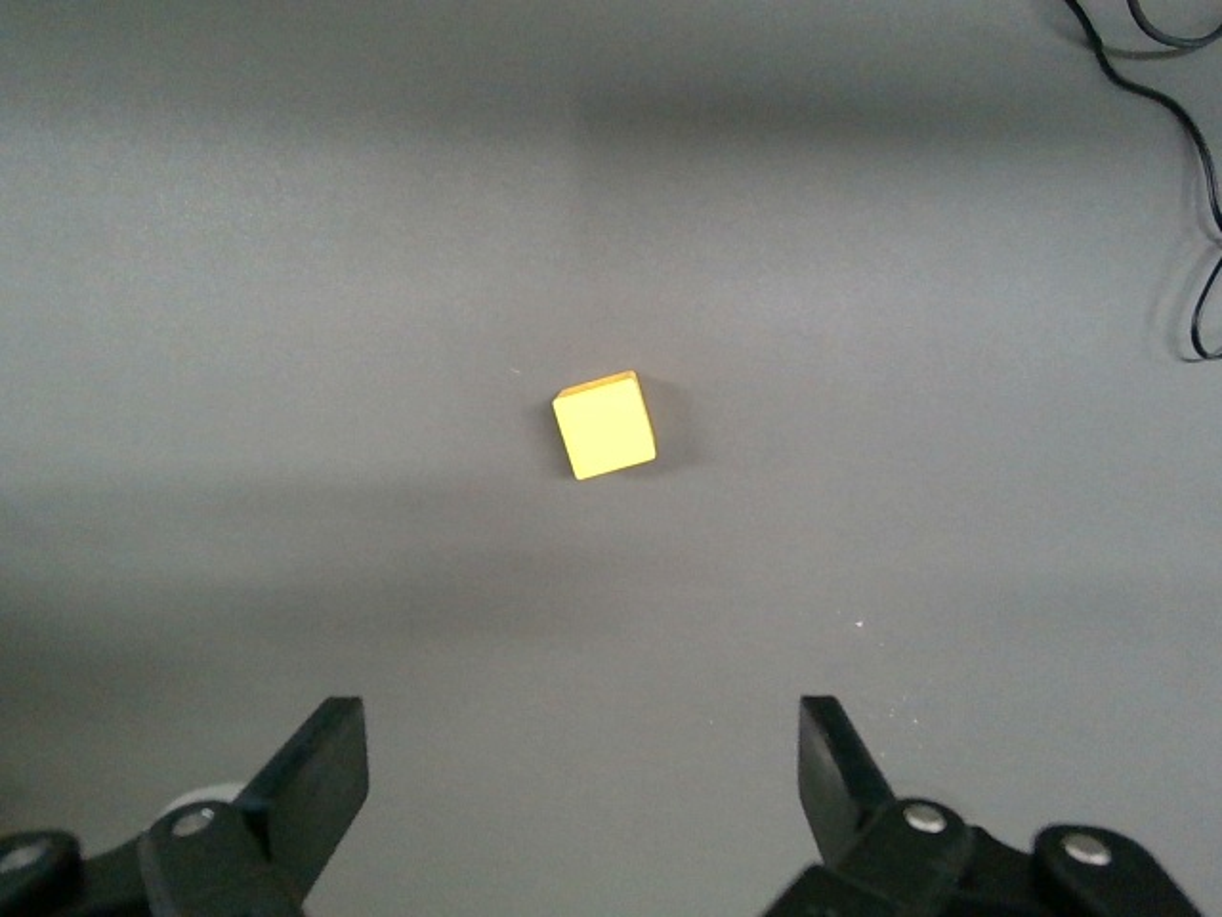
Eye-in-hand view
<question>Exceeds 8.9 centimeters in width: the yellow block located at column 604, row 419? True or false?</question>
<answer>false</answer>
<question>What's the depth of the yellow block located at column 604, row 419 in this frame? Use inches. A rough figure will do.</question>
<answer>17</answer>
